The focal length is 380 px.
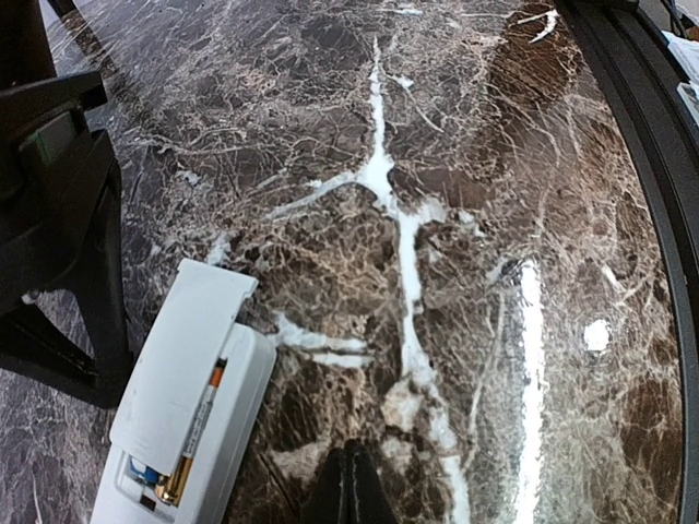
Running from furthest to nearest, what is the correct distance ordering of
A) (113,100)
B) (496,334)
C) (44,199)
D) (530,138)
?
(113,100) → (530,138) → (496,334) → (44,199)

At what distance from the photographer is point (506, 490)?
0.279 ft

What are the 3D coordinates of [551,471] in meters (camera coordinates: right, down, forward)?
(0.061, 0.060, 0.085)

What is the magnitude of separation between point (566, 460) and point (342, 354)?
76 millimetres

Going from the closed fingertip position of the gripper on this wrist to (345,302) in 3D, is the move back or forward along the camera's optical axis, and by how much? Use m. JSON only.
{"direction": "forward", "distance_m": 0.026}

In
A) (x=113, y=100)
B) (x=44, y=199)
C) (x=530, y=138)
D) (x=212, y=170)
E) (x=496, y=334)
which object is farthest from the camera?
(x=113, y=100)

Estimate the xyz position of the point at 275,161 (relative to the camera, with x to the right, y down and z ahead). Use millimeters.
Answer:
(-27, -43, 150)

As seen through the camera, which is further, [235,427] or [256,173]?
[256,173]

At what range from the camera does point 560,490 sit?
81 millimetres

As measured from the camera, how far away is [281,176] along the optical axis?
146mm

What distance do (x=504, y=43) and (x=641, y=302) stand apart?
0.491 ft

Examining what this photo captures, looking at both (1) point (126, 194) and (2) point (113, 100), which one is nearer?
(1) point (126, 194)

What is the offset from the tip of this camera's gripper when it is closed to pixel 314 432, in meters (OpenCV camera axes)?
(-0.010, -0.004, 0.010)

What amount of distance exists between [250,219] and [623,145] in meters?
0.162

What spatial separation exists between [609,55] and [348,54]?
0.153m

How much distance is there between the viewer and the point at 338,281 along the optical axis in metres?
0.122

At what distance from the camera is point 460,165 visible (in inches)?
5.29

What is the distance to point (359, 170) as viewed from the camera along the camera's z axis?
141 millimetres

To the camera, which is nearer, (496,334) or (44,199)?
(44,199)

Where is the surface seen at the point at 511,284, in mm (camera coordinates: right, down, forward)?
(55, 7, 111)

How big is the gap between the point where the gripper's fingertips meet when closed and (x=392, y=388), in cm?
2.5

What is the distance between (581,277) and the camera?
0.107 meters

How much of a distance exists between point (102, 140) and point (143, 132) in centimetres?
12.4

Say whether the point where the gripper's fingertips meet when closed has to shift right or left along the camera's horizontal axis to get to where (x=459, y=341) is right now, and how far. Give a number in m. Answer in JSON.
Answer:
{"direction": "right", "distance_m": 0.033}

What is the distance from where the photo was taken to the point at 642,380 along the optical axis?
3.48 inches

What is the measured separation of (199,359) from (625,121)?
19.8 centimetres

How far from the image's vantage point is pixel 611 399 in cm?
8.9
